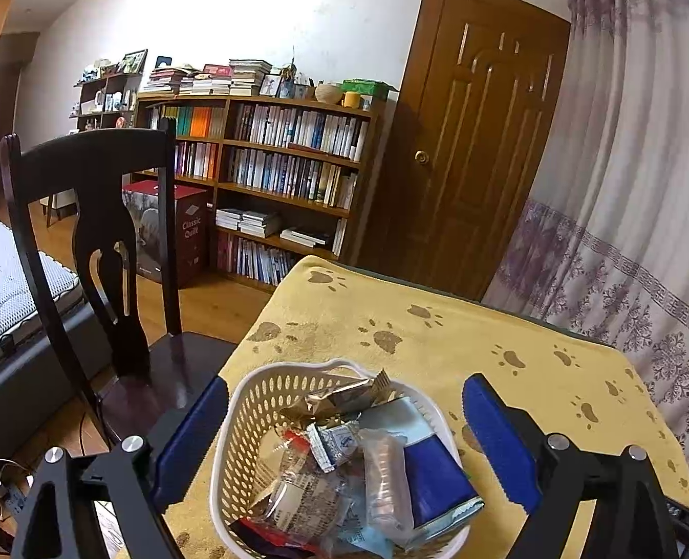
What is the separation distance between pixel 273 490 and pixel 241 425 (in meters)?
0.06

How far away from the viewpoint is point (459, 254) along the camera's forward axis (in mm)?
1723

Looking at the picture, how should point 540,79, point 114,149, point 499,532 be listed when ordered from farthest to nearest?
1. point 540,79
2. point 114,149
3. point 499,532

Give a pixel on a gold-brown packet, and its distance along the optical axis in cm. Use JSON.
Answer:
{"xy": [336, 397], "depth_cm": 20.4}

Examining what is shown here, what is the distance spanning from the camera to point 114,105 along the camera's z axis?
1693mm

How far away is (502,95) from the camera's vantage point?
52.07 inches

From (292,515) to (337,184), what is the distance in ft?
5.05

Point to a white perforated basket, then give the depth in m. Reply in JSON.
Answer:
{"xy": [239, 418], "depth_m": 0.193}

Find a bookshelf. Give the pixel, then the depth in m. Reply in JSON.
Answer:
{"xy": [285, 162], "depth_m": 1.593}

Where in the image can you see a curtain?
[653,213]

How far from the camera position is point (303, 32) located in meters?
1.41

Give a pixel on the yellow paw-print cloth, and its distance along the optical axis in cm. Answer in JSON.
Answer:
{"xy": [449, 346], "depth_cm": 43.6}

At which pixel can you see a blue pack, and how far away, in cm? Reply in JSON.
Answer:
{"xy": [433, 479], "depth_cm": 16.5}

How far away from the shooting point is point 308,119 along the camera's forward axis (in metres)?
1.47

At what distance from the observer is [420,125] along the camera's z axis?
150.3cm

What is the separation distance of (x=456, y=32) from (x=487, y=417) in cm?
188.3

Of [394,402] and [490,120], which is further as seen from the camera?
[490,120]

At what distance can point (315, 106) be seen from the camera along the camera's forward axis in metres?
1.38

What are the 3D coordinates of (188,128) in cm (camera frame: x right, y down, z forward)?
(-97.9, -96.1, 164.5)

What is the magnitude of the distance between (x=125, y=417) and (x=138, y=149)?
54.1cm

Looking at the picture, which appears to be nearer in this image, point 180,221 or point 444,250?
point 180,221

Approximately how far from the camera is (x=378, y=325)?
0.43 metres

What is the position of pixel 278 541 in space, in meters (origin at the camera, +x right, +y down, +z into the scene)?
(-0.033, 0.133, 0.116)
